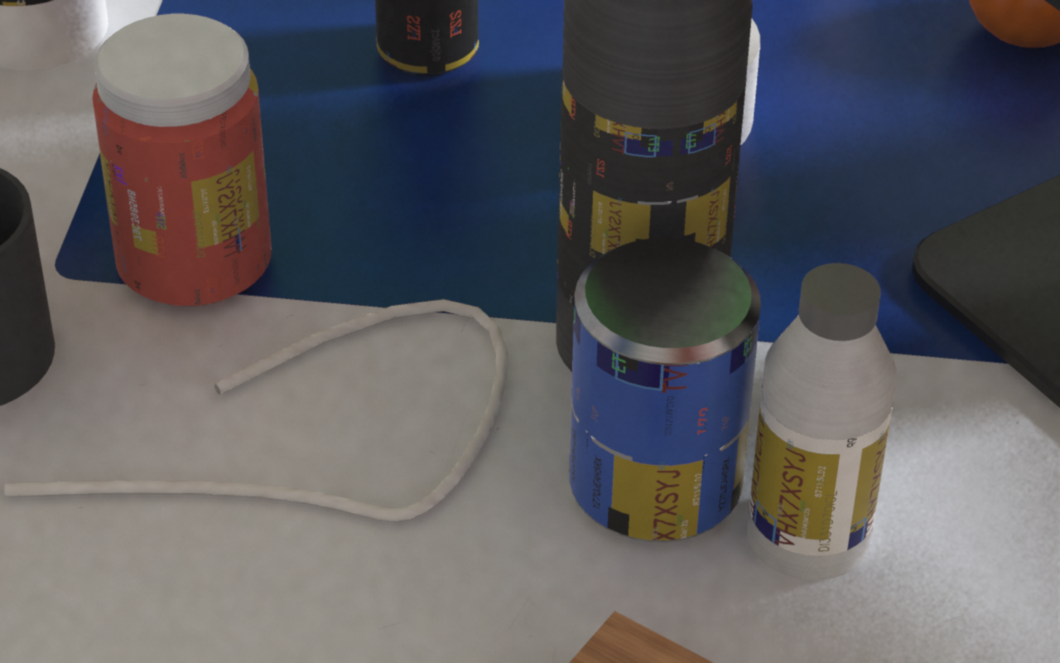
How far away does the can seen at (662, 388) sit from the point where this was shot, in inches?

36.4

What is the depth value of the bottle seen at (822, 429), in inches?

36.1

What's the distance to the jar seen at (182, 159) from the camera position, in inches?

40.5

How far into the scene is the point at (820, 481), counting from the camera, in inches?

36.8

